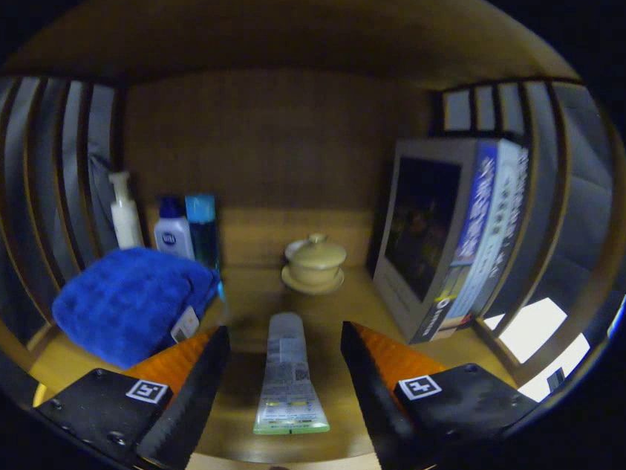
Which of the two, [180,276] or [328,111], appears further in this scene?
[328,111]

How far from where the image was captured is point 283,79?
302mm

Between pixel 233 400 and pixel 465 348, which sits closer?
pixel 233 400

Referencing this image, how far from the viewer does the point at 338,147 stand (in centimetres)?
35.9

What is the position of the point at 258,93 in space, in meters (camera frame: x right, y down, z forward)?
(-0.077, -0.250, 0.308)

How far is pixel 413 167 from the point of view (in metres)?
0.27

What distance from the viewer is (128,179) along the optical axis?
30.1cm

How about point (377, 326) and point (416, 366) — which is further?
point (377, 326)

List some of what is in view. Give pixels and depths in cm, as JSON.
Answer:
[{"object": "tube", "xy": [288, 378], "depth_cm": 17.6}, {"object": "tall blue bottle", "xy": [203, 229], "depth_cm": 32.6}, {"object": "blue towel", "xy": [131, 303], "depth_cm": 19.1}, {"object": "wooden desk", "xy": [249, 292], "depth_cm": 34.0}, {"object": "white pump bottle", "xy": [125, 214], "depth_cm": 30.6}, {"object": "cream lidded cup", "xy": [315, 255], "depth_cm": 32.9}]

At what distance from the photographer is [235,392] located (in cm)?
17.6

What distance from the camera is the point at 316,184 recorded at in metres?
0.38

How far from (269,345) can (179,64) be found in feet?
1.44

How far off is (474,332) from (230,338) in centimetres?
32.1

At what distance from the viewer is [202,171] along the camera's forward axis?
0.35m

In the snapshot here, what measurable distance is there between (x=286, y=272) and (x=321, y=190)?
0.519 ft

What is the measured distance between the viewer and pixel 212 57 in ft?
0.75

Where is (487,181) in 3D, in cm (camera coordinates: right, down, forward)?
(15.3, -5.1, 16.6)

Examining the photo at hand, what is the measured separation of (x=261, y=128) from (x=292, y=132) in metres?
0.05
